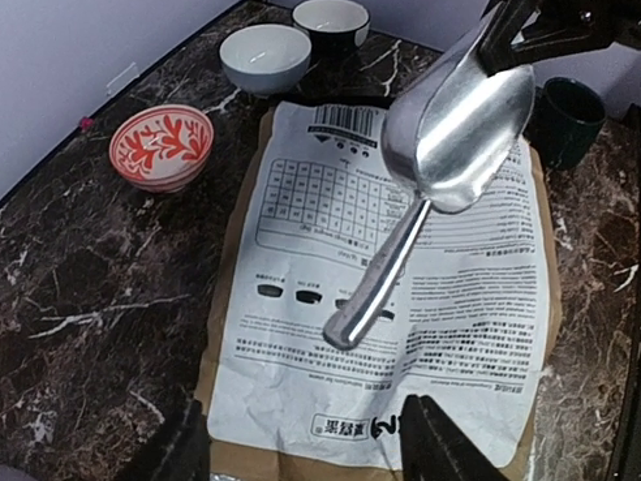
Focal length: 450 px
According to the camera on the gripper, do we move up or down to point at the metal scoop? up
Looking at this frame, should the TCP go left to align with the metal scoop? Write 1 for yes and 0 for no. 0
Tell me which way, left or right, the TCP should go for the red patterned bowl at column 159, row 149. left
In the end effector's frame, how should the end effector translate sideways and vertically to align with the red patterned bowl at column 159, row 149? left by 6.4 inches, down by 3.2 inches
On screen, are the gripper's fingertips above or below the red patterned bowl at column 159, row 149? below
